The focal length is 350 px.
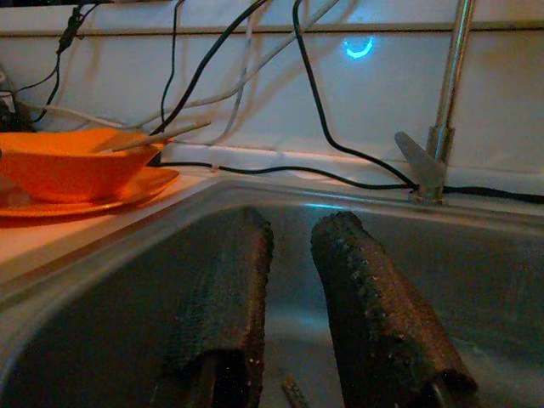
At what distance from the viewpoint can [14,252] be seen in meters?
0.242

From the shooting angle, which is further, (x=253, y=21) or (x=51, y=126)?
(x=51, y=126)

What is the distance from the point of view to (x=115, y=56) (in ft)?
1.735

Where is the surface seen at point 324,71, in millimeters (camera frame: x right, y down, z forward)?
(67, -162, 432)

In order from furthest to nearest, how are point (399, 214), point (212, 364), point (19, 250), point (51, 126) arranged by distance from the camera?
point (51, 126) > point (399, 214) > point (19, 250) > point (212, 364)

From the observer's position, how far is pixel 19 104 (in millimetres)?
602

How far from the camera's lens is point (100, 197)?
350mm

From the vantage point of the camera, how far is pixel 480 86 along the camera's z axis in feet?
1.265

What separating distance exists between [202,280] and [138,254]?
216 mm

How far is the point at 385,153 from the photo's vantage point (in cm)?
43.2

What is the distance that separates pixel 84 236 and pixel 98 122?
0.346 m

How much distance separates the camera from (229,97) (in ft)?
1.553

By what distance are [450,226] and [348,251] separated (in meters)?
0.315

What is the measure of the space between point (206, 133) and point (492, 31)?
0.376 meters

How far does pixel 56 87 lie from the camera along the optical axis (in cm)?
58.7

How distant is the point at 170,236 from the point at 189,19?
0.325 meters

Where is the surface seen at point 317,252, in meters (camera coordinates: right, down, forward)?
(0.013, 0.015, 0.096)

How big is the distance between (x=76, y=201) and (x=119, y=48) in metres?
0.301

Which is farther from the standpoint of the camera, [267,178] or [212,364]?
[267,178]

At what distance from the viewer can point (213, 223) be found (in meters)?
0.357

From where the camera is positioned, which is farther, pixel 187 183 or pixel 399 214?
pixel 187 183

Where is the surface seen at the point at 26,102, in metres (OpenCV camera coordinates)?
(-0.440, -0.176, 0.614)

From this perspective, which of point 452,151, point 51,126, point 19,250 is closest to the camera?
point 19,250
